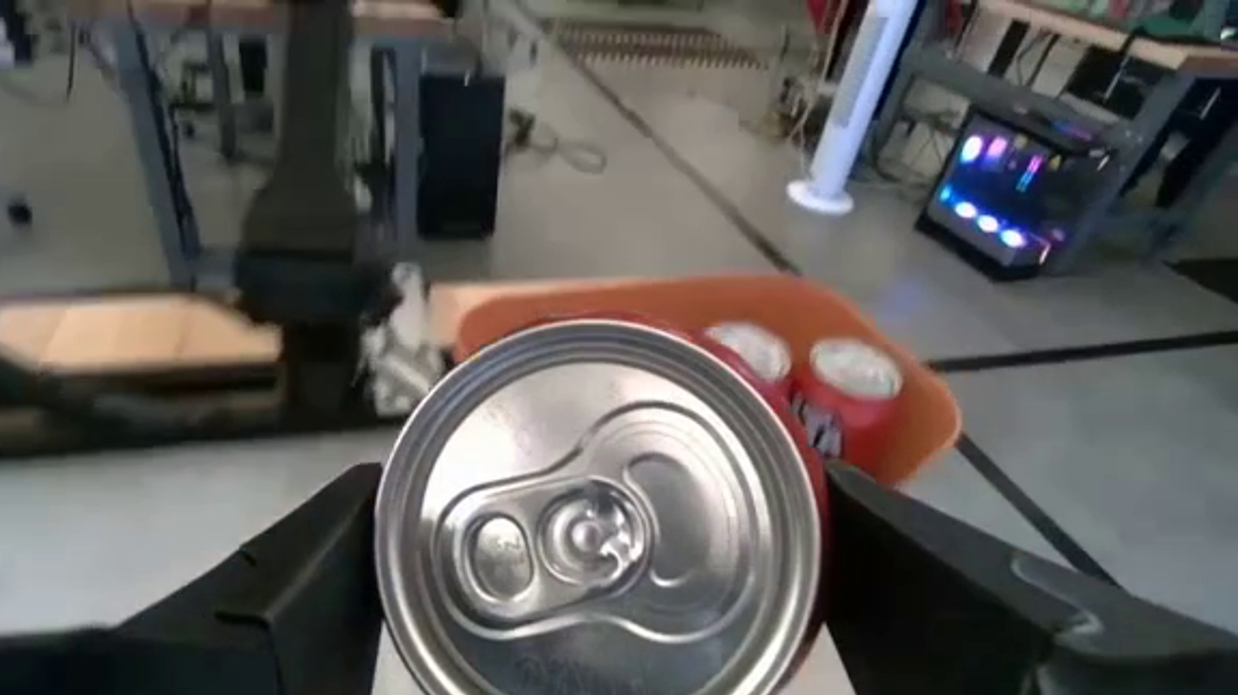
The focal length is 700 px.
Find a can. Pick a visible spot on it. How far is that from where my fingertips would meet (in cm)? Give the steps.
Where the fingertips would meet: at (615, 503), depth ≈ 10.9 cm
Can: at (599, 517), depth ≈ 8.9 cm
Ahead = object depth − fingertip depth = 8.9 − 10.9 = -2.0 cm
Right of the fingertips ≈ -0.4 cm
Down from the fingertips ≈ -0.2 cm
Total distance = √(ahead² + right² + down²) = √((-2.0)² + (-0.4)² + (-0.2)²) = 2.0 cm
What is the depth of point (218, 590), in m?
0.066
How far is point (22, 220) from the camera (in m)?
2.219
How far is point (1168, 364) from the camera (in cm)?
251.4
